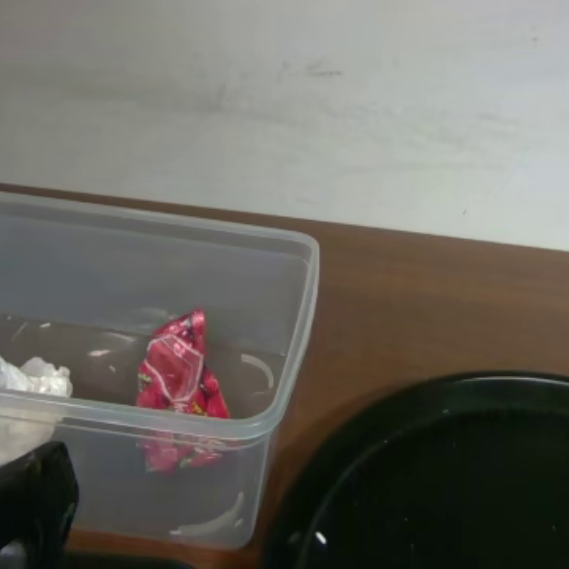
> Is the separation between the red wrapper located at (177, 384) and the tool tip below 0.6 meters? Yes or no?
Yes.
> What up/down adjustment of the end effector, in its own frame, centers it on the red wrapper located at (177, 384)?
Down: 0.138 meters.
